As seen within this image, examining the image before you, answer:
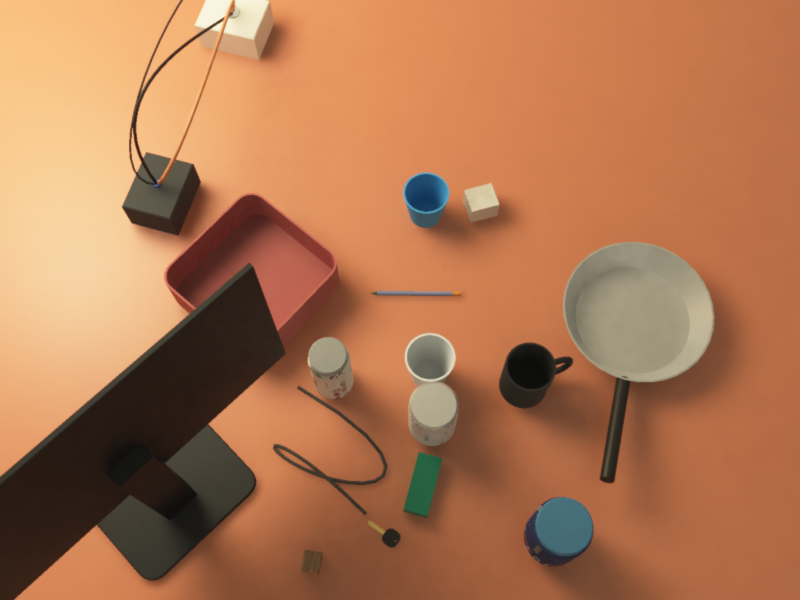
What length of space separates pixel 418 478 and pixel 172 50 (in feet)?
3.003

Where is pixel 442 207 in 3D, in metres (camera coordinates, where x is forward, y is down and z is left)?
(1.519, -0.151, -0.069)

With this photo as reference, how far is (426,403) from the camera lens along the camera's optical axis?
4.473 ft

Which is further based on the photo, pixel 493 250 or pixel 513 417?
pixel 493 250

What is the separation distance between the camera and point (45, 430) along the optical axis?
1463 millimetres

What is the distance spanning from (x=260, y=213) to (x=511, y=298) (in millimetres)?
450

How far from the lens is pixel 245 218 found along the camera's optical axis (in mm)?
1593

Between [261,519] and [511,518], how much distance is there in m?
0.378

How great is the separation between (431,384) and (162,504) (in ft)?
1.379

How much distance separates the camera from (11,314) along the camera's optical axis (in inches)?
60.43

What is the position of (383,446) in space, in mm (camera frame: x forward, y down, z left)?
(1452, 228, 26)

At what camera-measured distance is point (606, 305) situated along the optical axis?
5.029ft

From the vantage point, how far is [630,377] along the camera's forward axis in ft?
4.771

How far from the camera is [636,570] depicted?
1.382 m

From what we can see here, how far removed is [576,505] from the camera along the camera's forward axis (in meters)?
1.295

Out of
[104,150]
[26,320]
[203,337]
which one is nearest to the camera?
[203,337]

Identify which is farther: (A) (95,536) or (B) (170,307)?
(B) (170,307)

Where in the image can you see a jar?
[558,531]
